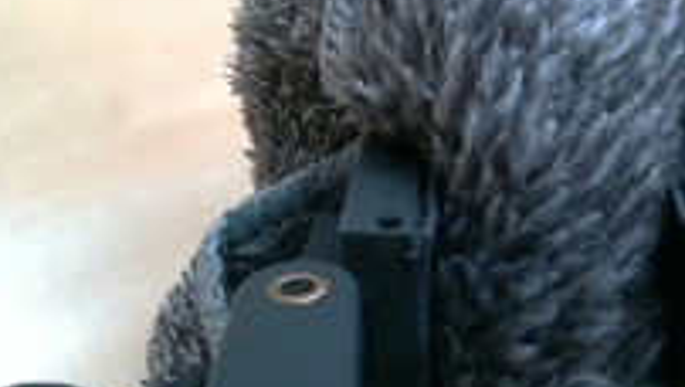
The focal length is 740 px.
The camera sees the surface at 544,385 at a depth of 8.0 centimetres.
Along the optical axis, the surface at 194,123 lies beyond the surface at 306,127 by 17.0 centimetres.
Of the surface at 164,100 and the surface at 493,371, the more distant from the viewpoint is the surface at 164,100.
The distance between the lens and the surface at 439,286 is 8.3 centimetres.
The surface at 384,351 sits 8.0 centimetres from the camera.
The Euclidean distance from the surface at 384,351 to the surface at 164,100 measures 23.1 centimetres.
